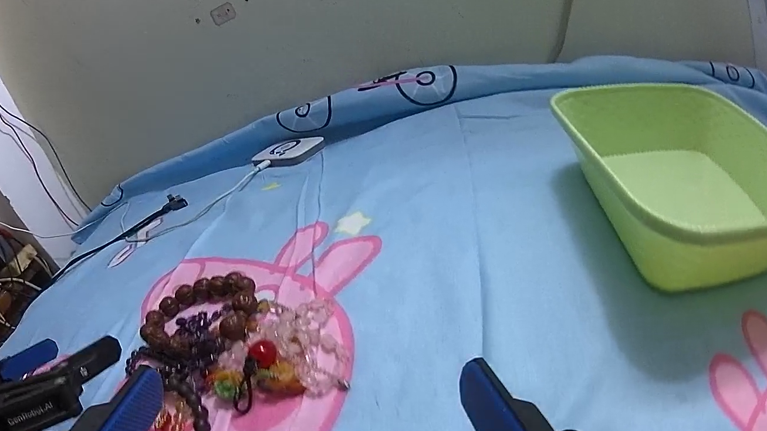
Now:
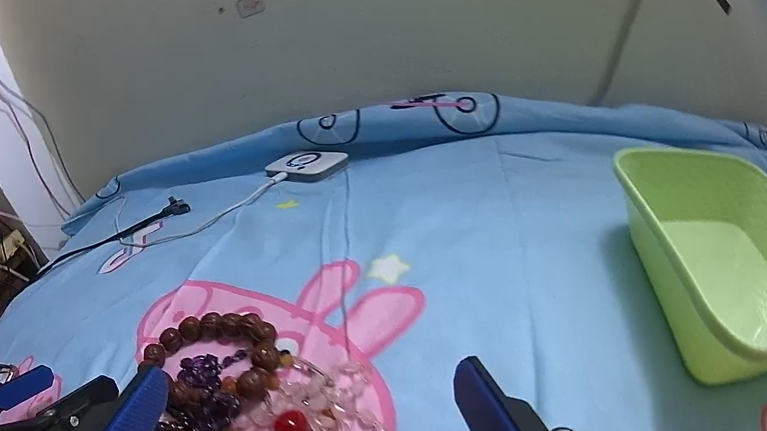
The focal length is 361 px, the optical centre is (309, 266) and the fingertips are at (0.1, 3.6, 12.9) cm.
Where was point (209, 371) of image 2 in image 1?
[198, 323]
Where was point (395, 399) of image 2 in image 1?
[354, 324]
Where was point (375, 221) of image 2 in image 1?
[344, 188]
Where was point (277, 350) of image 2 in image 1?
[255, 298]
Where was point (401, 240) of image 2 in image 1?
[365, 199]
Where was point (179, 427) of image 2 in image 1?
[173, 371]
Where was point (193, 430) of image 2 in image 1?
[184, 371]
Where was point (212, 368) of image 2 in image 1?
[201, 320]
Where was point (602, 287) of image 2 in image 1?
[552, 216]
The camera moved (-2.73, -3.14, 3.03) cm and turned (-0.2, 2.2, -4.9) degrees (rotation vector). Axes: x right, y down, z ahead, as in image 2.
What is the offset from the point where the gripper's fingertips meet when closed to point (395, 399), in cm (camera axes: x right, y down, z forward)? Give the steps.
Same point in image 1: (354, 324)
Lens distortion: too large to triangulate
Depth ≈ 16.1 cm
Right of the camera ≈ 4.2 cm
Down from the camera ≈ 6.3 cm
Offset = (right, down, depth) - fingertips = (4.2, 6.3, 16.1) - (0.1, 3.6, 12.9) = (4.1, 2.7, 3.2) cm
Would the fingertips close on that exact spot? no
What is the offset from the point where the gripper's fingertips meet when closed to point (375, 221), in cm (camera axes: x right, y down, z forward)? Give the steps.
Same point in image 1: (344, 188)
Lens distortion: small
Without the rotation = (344, 188) rotated by (0.2, -2.2, 4.9) degrees = (337, 190)
Parallax in x = 337 - 375 = -38 px
Pixels from centre = 337 - 309 = 28 px
Depth = (focal length * move right - pixels from centre * move ahead) / parallax = (361 * (-2.73) - 28 * 3.03) / (-38) = (-985.53 - 84.84) / (-38) = -1070.37 / (-38) = 28.2 cm
Right of the camera = (x - centre x) * depth / focal length = (375 - 309) * 28.2 / 361 = 5.2 cm
Down from the camera = (y - centre y) * depth / focal length = (221 - 266) * 28.2 / 361 = -3.5 cm
Offset = (right, down, depth) - fingertips = (5.2, -3.5, 28.2) - (0.1, 3.6, 12.9) = (5.1, -7.1, 15.3) cm
Would the fingertips close on that exact spot? no
